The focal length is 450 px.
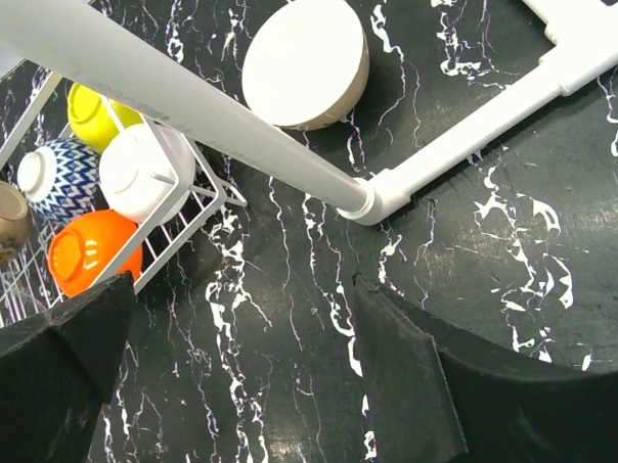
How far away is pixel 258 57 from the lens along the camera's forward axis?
15.89 inches

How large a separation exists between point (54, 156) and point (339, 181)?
374 millimetres

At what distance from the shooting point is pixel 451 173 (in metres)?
0.372

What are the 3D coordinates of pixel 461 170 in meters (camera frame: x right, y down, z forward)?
(0.121, -0.049, 0.369)

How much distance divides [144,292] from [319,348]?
0.238m

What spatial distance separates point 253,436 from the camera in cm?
42.1

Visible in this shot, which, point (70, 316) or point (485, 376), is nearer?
point (485, 376)

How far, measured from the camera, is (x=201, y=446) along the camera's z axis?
1.467ft

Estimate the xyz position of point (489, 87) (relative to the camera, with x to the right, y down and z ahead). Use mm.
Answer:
(142, -115, 368)

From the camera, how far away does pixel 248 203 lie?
462 millimetres

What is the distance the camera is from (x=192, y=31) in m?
0.540

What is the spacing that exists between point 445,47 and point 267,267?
0.830 ft

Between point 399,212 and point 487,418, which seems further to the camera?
point 399,212

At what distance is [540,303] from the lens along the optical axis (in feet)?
1.086

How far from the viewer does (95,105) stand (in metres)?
0.457

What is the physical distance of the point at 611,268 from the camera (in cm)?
31.5

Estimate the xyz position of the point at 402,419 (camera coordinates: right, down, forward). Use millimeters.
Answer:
(21, 42, 101)

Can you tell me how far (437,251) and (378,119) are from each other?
0.131 metres

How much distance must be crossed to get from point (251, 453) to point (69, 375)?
1.218ft

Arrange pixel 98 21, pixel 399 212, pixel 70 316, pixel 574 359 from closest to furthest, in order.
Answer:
pixel 70 316 < pixel 98 21 < pixel 574 359 < pixel 399 212

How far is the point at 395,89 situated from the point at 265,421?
330 millimetres

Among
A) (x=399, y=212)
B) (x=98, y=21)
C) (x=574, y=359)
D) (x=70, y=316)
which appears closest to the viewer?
(x=70, y=316)

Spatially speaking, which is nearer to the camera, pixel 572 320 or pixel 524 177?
pixel 572 320
